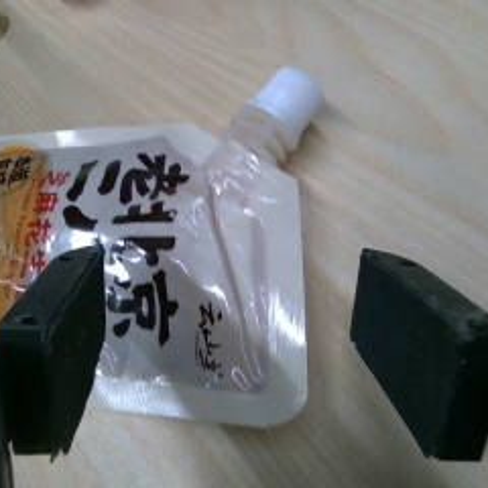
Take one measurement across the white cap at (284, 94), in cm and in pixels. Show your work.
Real span ≈ 1.7 cm
Endpoints: (268, 80), (311, 117)
Span in the image = √((311 − 268)² + (117 − 80)²) = 57 px
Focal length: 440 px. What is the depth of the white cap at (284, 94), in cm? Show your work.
Depth = focal length × real span ÷ span in the image = 440 × 1.7 ÷ 57 = 13.1 cm
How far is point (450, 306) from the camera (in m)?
0.068
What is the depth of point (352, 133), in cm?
13.4
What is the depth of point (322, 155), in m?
0.135
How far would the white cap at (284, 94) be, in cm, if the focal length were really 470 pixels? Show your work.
Depth = focal length × real span ÷ span in the image = 470 × 1.7 ÷ 57 = 14.0 cm
